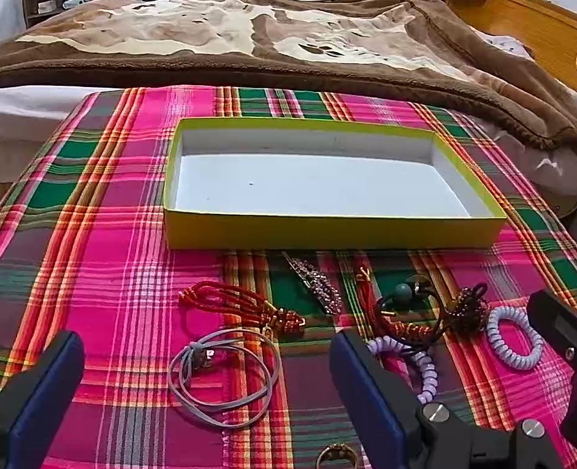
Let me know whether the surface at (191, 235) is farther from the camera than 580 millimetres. no
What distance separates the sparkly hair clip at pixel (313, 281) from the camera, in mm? 238
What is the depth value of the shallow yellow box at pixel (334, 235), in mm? 260
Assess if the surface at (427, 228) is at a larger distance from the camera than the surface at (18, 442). yes
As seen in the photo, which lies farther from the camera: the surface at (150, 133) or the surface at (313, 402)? surface at (150, 133)
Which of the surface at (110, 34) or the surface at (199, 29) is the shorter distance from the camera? surface at (110, 34)
